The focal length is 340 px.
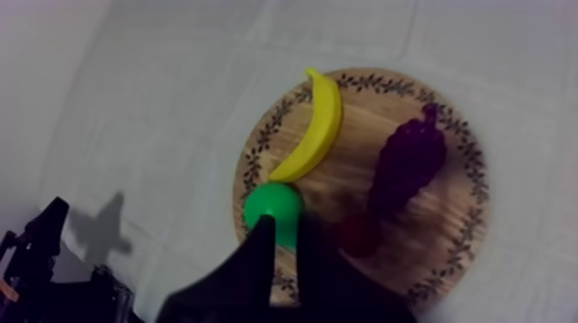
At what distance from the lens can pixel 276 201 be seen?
359 millimetres

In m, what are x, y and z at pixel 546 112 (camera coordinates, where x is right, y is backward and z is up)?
(0.298, -0.318, 0.061)

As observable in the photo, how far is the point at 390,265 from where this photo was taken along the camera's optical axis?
0.352 metres

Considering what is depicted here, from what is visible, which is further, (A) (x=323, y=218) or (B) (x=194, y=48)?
(B) (x=194, y=48)

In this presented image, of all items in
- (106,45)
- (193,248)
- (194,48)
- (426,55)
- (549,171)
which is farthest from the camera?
(106,45)

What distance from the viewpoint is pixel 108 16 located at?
25.55 inches

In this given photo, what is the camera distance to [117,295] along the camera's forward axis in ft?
1.449

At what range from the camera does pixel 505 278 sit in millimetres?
305

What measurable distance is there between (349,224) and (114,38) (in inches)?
24.74

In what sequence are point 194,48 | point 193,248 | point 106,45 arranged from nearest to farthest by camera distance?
1. point 193,248
2. point 194,48
3. point 106,45

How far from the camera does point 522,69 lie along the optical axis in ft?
1.102

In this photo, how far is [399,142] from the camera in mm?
329

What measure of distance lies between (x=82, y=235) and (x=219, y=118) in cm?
37.2

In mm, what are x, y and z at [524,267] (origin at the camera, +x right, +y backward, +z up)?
(252, -299, -118)

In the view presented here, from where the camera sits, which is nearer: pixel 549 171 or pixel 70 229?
pixel 549 171

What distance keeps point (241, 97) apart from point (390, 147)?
0.229 m

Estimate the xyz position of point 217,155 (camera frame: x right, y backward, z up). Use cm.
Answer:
(-11.3, -45.7, 0.9)

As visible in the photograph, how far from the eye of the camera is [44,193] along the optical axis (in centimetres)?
62.1

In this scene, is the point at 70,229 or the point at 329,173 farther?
the point at 70,229

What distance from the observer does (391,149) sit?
33.3cm

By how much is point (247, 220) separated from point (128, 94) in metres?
0.369

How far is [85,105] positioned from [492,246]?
0.762 m

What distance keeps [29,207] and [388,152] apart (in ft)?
2.763
